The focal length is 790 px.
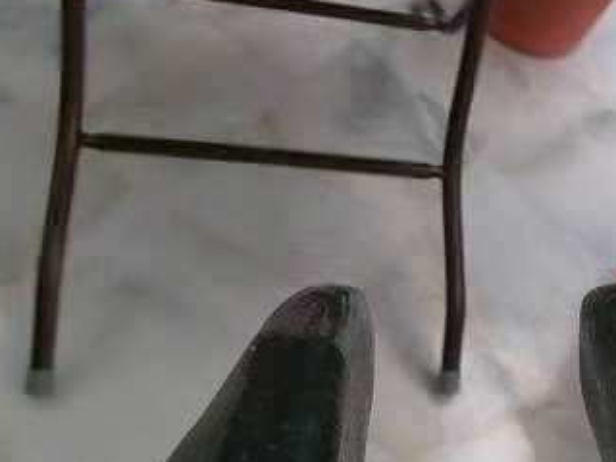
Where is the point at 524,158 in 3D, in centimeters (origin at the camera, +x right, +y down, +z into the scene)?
(29.4, -9.8, 103.0)

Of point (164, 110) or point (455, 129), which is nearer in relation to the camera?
point (455, 129)

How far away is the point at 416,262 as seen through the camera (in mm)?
916

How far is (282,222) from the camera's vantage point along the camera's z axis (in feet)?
3.010

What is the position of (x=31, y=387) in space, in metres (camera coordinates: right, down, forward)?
(-0.266, 0.154, 0.795)

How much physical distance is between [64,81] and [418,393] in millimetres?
470

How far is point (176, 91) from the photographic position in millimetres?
974

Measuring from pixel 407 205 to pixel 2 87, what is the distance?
491 mm

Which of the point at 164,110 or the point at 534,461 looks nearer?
the point at 534,461

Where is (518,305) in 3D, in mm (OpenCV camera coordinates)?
(253, 89, 908)

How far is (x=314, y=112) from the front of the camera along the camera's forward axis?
39.01 inches

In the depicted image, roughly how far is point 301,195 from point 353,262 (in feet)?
0.349

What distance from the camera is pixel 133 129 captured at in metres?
0.937

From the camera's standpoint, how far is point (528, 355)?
87.4 cm

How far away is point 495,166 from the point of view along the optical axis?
1.012 meters

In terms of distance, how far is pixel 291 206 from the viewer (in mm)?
930

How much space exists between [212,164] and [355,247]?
0.195m

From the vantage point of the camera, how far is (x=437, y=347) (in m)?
0.863

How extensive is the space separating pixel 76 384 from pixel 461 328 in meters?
0.393

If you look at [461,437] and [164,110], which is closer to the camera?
[461,437]

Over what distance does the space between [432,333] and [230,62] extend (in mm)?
432
